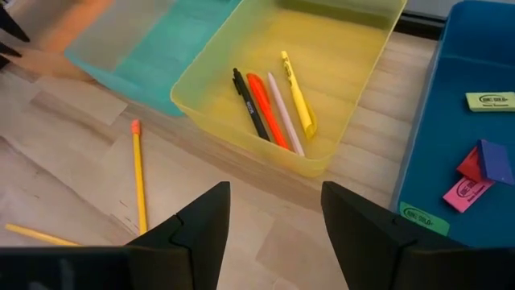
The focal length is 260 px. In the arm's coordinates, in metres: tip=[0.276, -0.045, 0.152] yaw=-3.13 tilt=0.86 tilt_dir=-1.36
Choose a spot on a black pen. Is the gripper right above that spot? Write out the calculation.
Black pen: at (238, 80)
Where the gripper would land: (306, 242)
Gap right in the picture ≈ -0.071 m
Gap up in the picture ≈ 0.205 m
Picture right, in the arm's axes = (cos(yaw), sin(yaw)) = (cos(-3.13), sin(-3.13)) = (-1.000, -0.012)
Picture up, in the arm's axes = (-sin(yaw), cos(yaw)) = (0.012, -1.000)
Move = gap right × picture right + gap up × picture up = -0.071 × (-1.000, -0.012) + 0.205 × (0.012, -1.000) = (0.073, -0.204) m
Target = tip + move = (0.276, -0.045) + (0.073, -0.204) = (0.349, -0.249) m
Distance to move = √(0.073² + (-0.204)²) = 0.217 m
Lined up (within 0.02 m)? 0.217 ≥ 0.02, so no
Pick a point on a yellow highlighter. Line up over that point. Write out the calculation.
Yellow highlighter: at (306, 113)
Where the gripper would land: (306, 242)
Gap right in the picture ≈ 0.014 m
Gap up in the picture ≈ 0.143 m
Picture right, in the arm's axes = (cos(yaw), sin(yaw)) = (cos(-3.13), sin(-3.13)) = (-1.000, -0.012)
Picture up, in the arm's axes = (-sin(yaw), cos(yaw)) = (0.012, -1.000)
Move = gap right × picture right + gap up × picture up = 0.014 × (-1.000, -0.012) + 0.143 × (0.012, -1.000) = (-0.012, -0.143) m
Target = tip + move = (0.276, -0.045) + (-0.012, -0.143) = (0.264, -0.188) m
Distance to move = √((-0.012)² + (-0.143)²) = 0.144 m
Lined up before the move (within 0.02 m)? 0.144 ≥ 0.02, so no
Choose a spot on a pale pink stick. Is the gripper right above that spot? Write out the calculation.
Pale pink stick: at (286, 120)
Where the gripper would land: (306, 242)
Gap right in the picture ≈ -0.010 m
Gap up in the picture ≈ 0.137 m
Picture right, in the arm's axes = (cos(yaw), sin(yaw)) = (cos(-3.13), sin(-3.13)) = (-1.000, -0.012)
Picture up, in the arm's axes = (-sin(yaw), cos(yaw)) = (0.012, -1.000)
Move = gap right × picture right + gap up × picture up = -0.010 × (-1.000, -0.012) + 0.137 × (0.012, -1.000) = (0.012, -0.137) m
Target = tip + move = (0.276, -0.045) + (0.012, -0.137) = (0.288, -0.182) m
Distance to move = √(0.012² + (-0.137)²) = 0.138 m
Lined up (within 0.02 m)? 0.138 ≥ 0.02, so no
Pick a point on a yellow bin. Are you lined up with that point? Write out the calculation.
Yellow bin: at (331, 32)
Where the gripper would land: (306, 242)
Gap right in the picture ≈ 0.061 m
Gap up in the picture ≈ 0.282 m
Picture right, in the arm's axes = (cos(yaw), sin(yaw)) = (cos(-3.13), sin(-3.13)) = (-1.000, -0.012)
Picture up, in the arm's axes = (-sin(yaw), cos(yaw)) = (0.012, -1.000)
Move = gap right × picture right + gap up × picture up = 0.061 × (-1.000, -0.012) + 0.282 × (0.012, -1.000) = (-0.058, -0.283) m
Target = tip + move = (0.276, -0.045) + (-0.058, -0.283) = (0.218, -0.328) m
Distance to move = √((-0.058)² + (-0.283)²) = 0.289 m
Lined up (within 0.02 m)? 0.289 ≥ 0.02, so no
